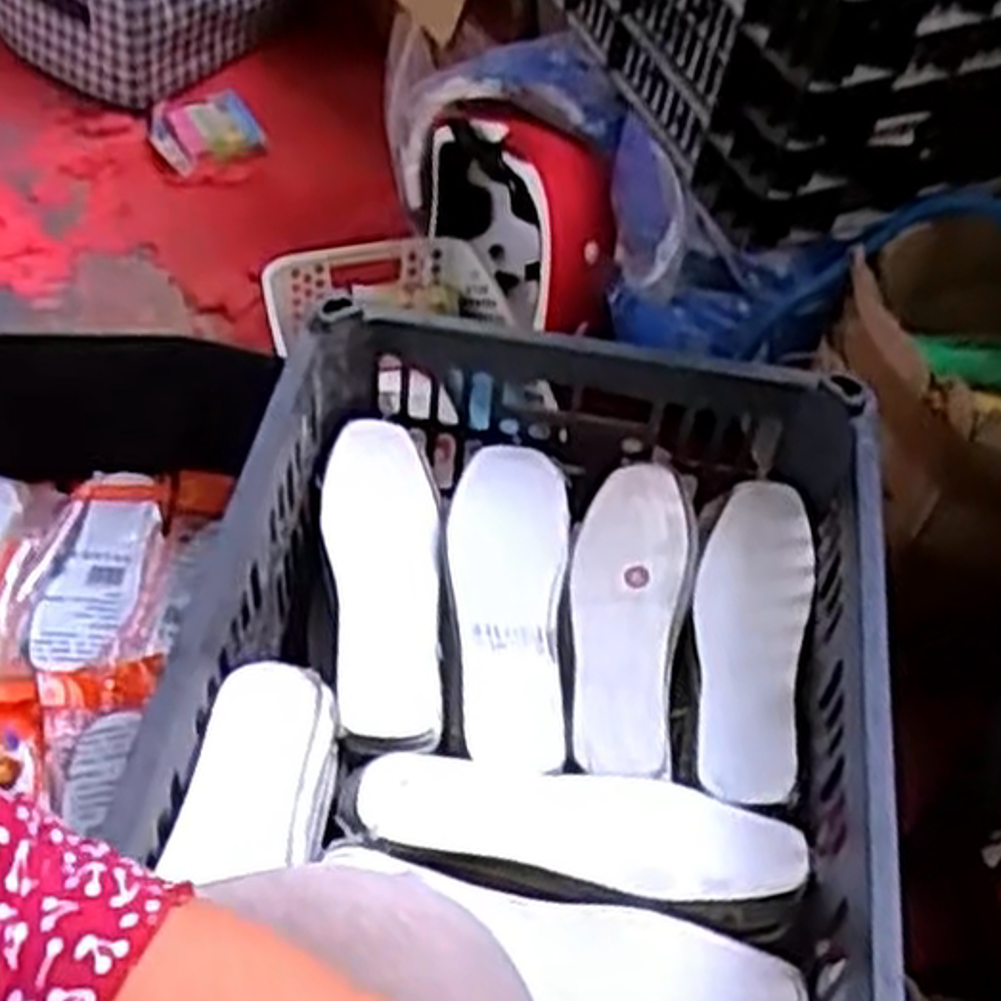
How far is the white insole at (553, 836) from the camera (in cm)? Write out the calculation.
Edge pixels: (353, 796), (810, 862)
True size ≈ 23.6 cm
Size in pixels = sqrt((810 - 353)^2 + (862 - 796)^2) = 462 px
Focal length ≈ 1390 px
Depth = focal length * true size / size in pixels = 1390 * 23.6 / 462 = 71.0 cm
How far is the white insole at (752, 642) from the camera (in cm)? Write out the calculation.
Edge pixels: (766, 480), (735, 805)
True size ≈ 18.7 cm
Size in pixels = sqrt((766 - 735)^2 + (805 - 480)^2) = 326 px
Depth = focal length * true size / size in pixels = 1390 * 18.7 / 326 = 79.7 cm
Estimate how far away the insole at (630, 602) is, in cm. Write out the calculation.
Edge pixels: (642, 463), (608, 774)
True size ≈ 18.2 cm
Size in pixels = sqrt((642 - 608)^2 + (774 - 463)^2) = 313 px
Depth = focal length * true size / size in pixels = 1390 * 18.2 / 313 = 80.8 cm
